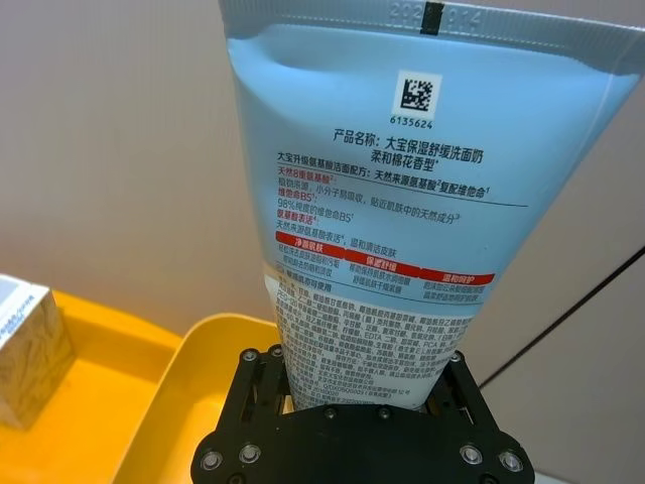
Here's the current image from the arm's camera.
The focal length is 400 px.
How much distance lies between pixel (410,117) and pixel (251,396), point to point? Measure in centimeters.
around 10.9 cm
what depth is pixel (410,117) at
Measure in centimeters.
around 7.2 cm
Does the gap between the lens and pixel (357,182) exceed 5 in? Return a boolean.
false
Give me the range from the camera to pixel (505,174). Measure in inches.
around 2.9 in
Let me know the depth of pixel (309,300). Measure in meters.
around 0.103 m
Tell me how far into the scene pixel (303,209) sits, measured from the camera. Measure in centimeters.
around 8.8 cm
